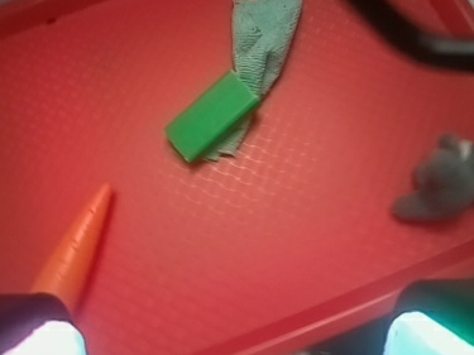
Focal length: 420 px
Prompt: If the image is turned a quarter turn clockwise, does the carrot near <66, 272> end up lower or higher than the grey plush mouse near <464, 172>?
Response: higher

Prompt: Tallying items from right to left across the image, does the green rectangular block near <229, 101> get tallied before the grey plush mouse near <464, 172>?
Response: no

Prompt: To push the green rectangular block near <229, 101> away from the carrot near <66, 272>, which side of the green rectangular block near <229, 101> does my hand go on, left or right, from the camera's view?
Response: left

